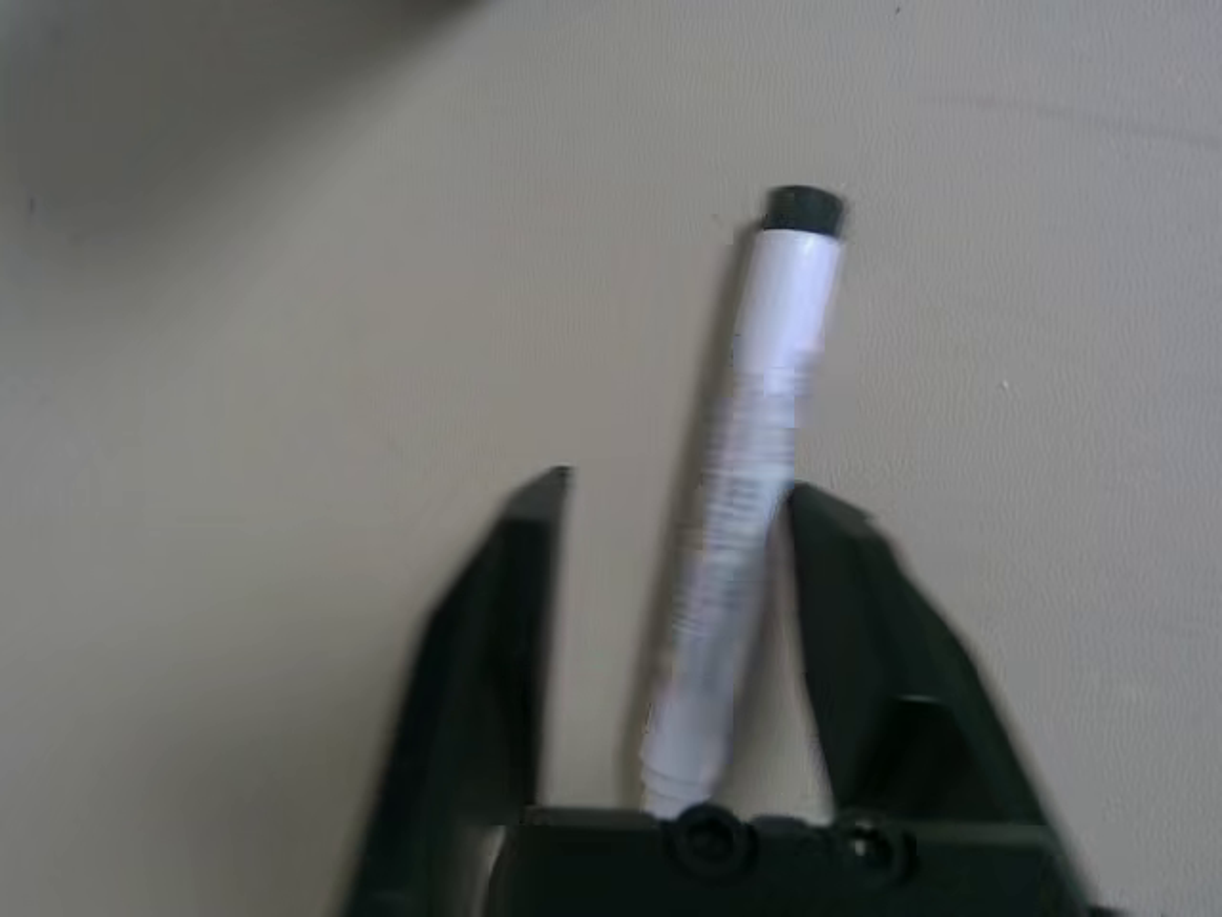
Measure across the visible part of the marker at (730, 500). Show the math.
Real span ≈ 1.2 cm
Edges: (702, 495), (777, 511)
Span in pixels = √((777 - 702)² + (511 - 495)²) = 77 px
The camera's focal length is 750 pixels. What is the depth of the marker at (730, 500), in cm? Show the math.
Distance from the camera = focal length × real span / span in pixels = 750 × 1.2 / 77 = 11.7 cm
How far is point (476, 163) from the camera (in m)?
0.142
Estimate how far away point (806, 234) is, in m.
0.117
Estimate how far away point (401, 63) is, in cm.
14.5
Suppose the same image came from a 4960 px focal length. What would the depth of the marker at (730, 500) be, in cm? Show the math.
Distance from the camera = focal length × real span / span in pixels = 4960 × 1.2 / 77 = 77.3 cm
